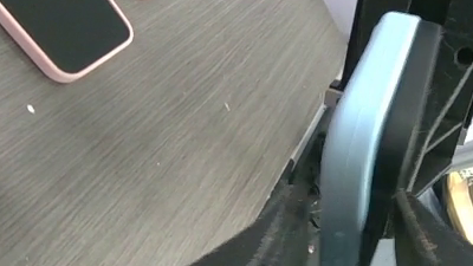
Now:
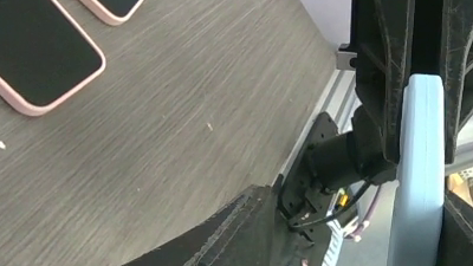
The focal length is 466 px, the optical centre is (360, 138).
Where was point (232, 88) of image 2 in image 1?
[249, 70]
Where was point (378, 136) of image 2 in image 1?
hidden
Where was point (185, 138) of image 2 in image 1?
[203, 117]
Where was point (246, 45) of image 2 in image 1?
[264, 29]
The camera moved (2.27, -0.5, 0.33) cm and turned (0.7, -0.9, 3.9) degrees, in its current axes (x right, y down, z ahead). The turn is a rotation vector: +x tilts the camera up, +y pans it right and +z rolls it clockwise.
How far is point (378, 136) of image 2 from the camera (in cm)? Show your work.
Match in image 1: hidden, so can't triangulate
Depth ~ 50.3 cm
